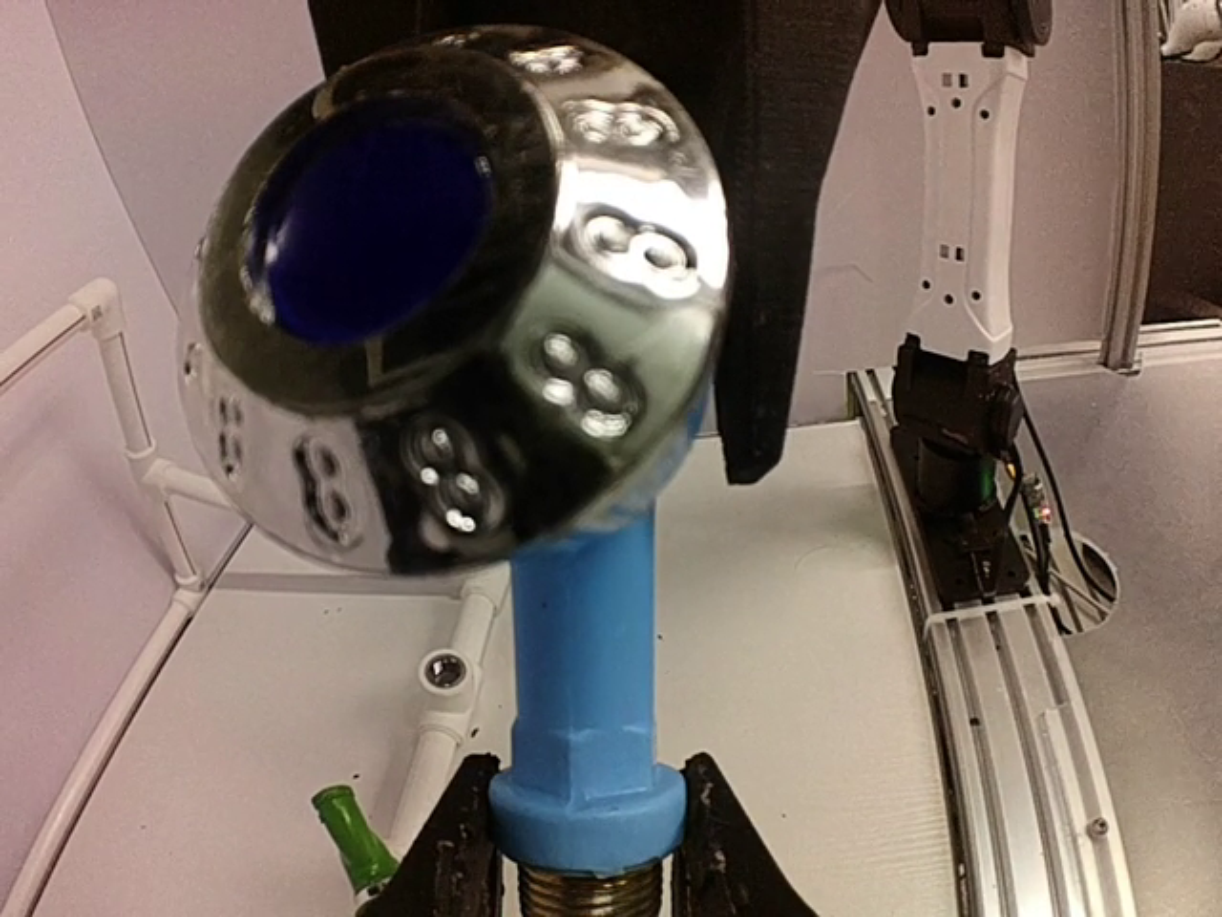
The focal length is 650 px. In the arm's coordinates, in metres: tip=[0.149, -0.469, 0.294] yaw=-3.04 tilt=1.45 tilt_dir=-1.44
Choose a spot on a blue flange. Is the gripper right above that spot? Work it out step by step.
Blue flange: pixel (583, 803)
Spot straight below the gripper: (596, 776)
Error right in the image ≈ 0.003 m
Error up in the image ≈ -0.015 m
Image right, in the arm's axes = (cos(yaw), sin(yaw)) = (cos(-3.04), sin(-3.04)) = (-0.995, -0.101)
Image up, in the arm's axes = (-sin(yaw), cos(yaw)) = (0.101, -0.995)
Move = error right × image right + error up × image up = 0.003 × (-0.995, -0.101) + (-0.015) × (0.101, -0.995) = (-0.005, 0.015) m
Goal = tip + move = (0.149, -0.469) + (-0.005, 0.015) = (0.144, -0.454) m
Length of the move = √((-0.005)² + 0.015²) = 0.016 m
Lined up (within 0.02 m)? 0.016 < 0.02, so yes
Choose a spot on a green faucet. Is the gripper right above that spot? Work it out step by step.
Green faucet: pixel (344, 833)
Spot straight below the gripper: (596, 776)
Error right in the image ≈ -0.151 m
Error up in the image ≈ 0.058 m (measured parallel to the ground, though from here the point appears below the landing spot)
Image right, in the arm's axes = (cos(yaw), sin(yaw)) = (cos(-3.04), sin(-3.04)) = (-0.995, -0.101)
Image up, in the arm's axes = (-sin(yaw), cos(yaw)) = (0.101, -0.995)
Move = error right × image right + error up × image up = -0.151 × (-0.995, -0.101) + 0.058 × (0.101, -0.995) = (0.156, -0.042) m
Goal = tip + move = (0.149, -0.469) + (0.156, -0.042) = (0.305, -0.511) m
Length of the move = √(0.156² + (-0.042)²) = 0.162 m
Lined up (within 0.02 m)? 0.162 ≥ 0.02, so no
